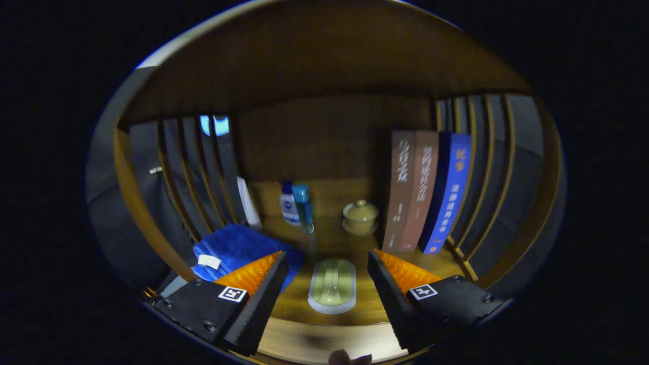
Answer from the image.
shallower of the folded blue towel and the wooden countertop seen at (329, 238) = The folded blue towel
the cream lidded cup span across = 7.2 centimetres
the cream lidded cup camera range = 34.5 centimetres
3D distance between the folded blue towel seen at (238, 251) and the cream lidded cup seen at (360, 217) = 25.8 centimetres
